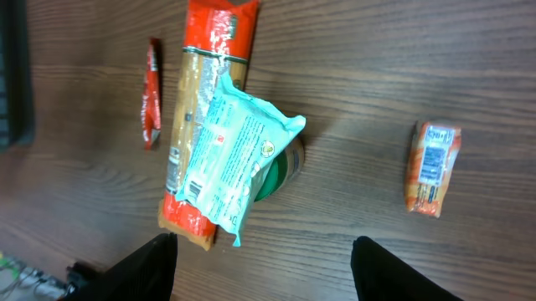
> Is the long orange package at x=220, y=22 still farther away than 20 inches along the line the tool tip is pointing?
No.
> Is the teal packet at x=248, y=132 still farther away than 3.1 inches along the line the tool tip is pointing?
Yes.
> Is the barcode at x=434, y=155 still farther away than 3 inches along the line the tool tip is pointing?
Yes.
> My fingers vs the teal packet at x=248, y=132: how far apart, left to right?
Left by 1.4 centimeters.
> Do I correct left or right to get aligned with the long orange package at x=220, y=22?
Left.
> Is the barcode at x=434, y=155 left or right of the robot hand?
Right.
